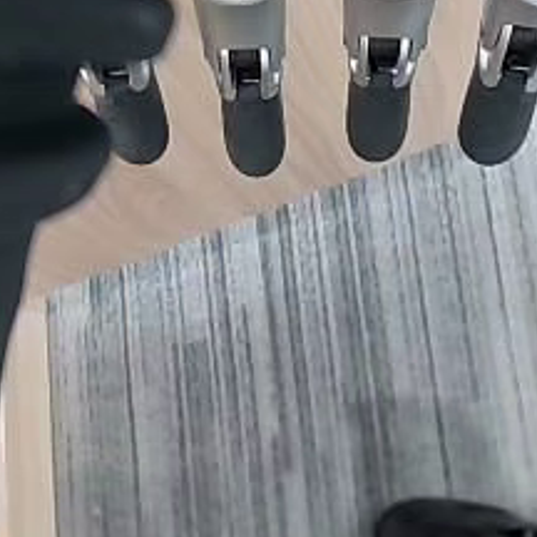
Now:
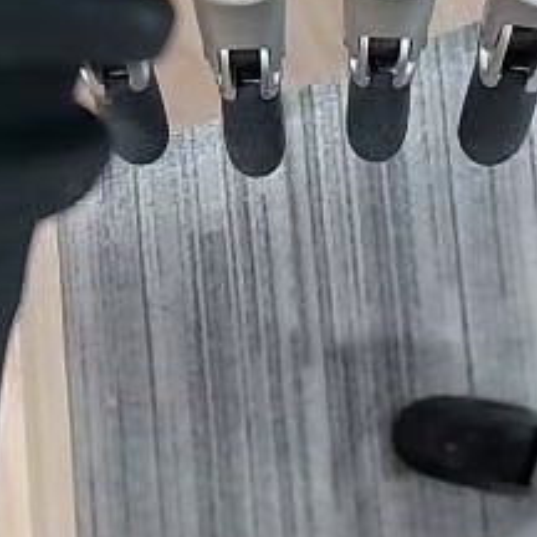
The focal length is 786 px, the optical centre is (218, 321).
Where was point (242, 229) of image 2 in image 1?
[223, 339]
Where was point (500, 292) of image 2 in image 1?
[473, 394]
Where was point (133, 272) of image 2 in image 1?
[119, 382]
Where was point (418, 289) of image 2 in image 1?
[394, 392]
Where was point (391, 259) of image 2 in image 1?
[366, 363]
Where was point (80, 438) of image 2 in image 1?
out of view
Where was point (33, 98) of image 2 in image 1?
on the gripper
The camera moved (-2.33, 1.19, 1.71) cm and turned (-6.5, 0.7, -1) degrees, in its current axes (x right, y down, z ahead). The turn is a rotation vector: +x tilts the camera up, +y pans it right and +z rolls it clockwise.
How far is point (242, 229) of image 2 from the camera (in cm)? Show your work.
Match in image 1: (223, 339)
Lens distortion: small
Without the rotation = (223, 339) rotated by (6.5, -0.7, 1) degrees = (214, 250)
Parallax in x = 214 - 242 = -28 px
Pixels from centre = 214 - 218 = -4 px
Depth = (focal length * move right - pixels from centre * move ahead) / parallax = (786 * (-2.33) - (-4) * 1.71) / (-28) = (-1831.38 - (-6.84)) / (-28) = -1824.54 / (-28) = 65.2 cm
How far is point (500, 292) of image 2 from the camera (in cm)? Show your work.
Match in image 1: (473, 394)
Lens distortion: small
Without the rotation = (473, 394) rotated by (6.5, -0.7, 1) degrees = (461, 309)
Parallax in x = 461 - 500 = -39 px
Pixels from centre = 461 - 218 = 243 px
Depth = (focal length * move right - pixels from centre * move ahead) / parallax = (786 * (-2.33) - 243 * 1.71) / (-39) = (-1831.38 - 415.53) / (-39) = -2246.91 / (-39) = 57.6 cm
